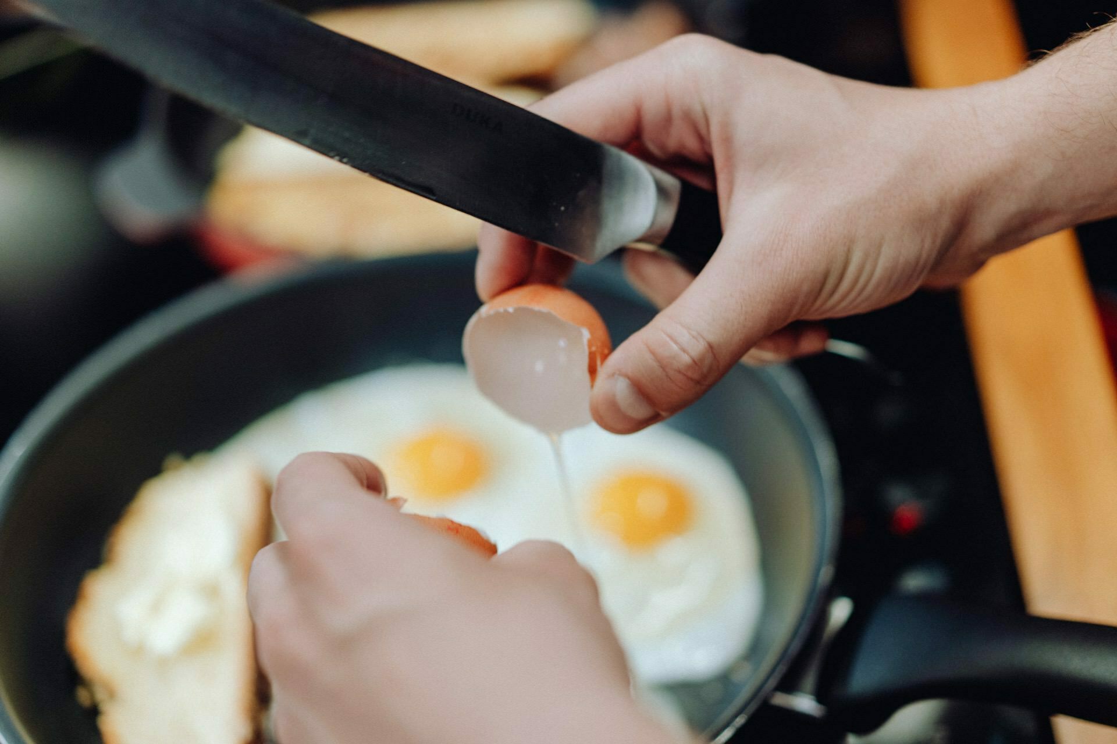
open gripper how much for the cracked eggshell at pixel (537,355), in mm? It's about 43 millimeters across.
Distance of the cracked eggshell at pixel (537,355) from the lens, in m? It's 0.310 meters away.
